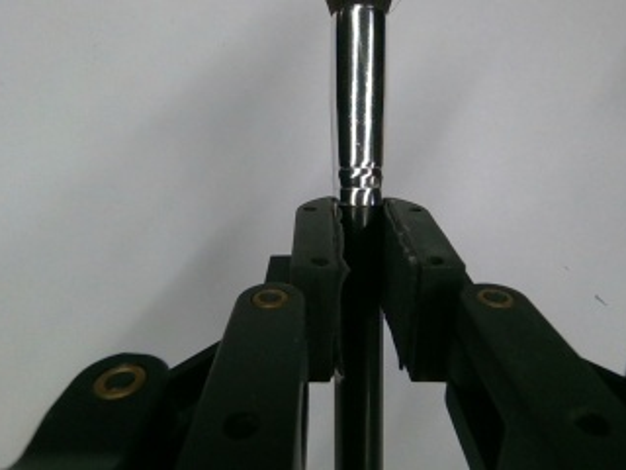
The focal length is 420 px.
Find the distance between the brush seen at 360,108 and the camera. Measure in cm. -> About 9 cm from the camera.
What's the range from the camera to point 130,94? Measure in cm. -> Maybe 17 cm.
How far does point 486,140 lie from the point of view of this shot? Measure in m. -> It's 0.18 m away.
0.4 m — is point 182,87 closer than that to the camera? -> yes
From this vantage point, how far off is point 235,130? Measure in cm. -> Maybe 17 cm.
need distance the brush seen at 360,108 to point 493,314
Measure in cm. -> ~5 cm
